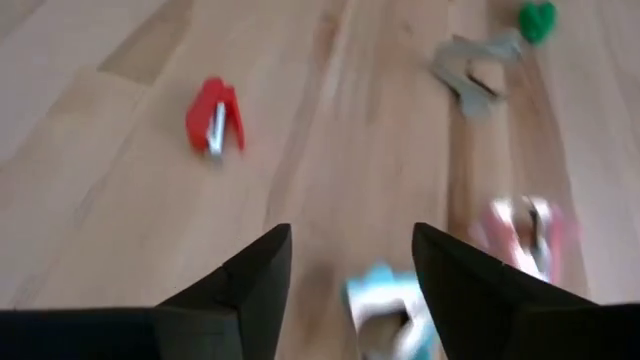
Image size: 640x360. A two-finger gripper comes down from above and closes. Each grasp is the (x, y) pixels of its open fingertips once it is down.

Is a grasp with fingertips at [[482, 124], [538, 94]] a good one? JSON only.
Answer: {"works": false, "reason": "misses"}

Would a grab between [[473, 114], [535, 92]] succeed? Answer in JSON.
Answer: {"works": false, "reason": "slips"}

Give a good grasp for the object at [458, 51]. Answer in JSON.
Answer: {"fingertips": [[445, 85], [504, 64]]}

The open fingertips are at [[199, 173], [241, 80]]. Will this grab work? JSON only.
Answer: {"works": true}

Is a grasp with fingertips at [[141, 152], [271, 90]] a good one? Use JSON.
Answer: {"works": true}

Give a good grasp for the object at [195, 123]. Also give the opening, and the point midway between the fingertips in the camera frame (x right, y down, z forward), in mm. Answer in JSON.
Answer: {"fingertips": [[165, 130], [261, 119]], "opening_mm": 51, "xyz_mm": [-62, -31, 179]}

